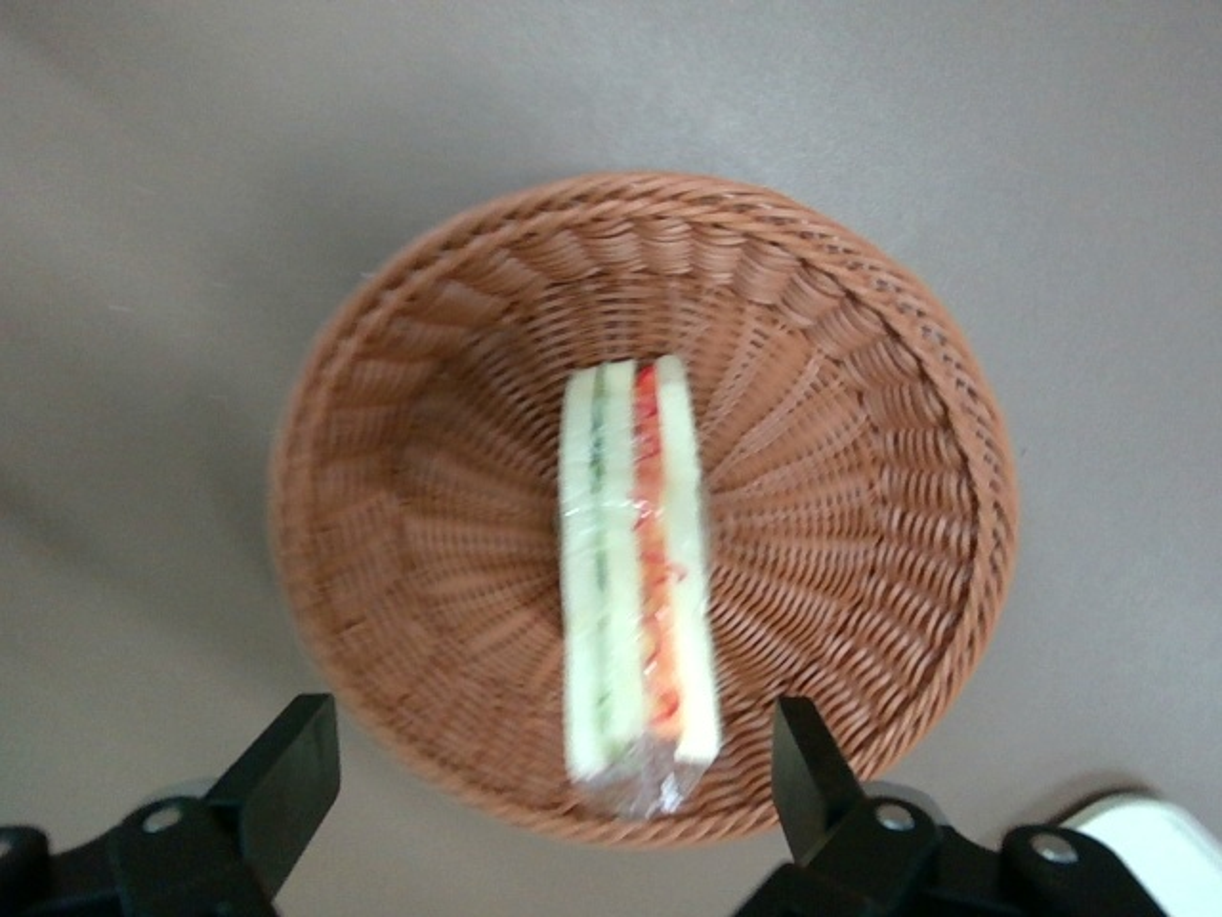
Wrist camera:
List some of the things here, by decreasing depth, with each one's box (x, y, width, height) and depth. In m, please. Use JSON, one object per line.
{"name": "white plastic object", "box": [1065, 793, 157, 124], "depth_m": 0.408}
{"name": "brown wicker basket", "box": [273, 174, 743, 672], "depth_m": 0.325}
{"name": "wrapped sandwich", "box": [559, 357, 163, 461], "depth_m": 0.239}

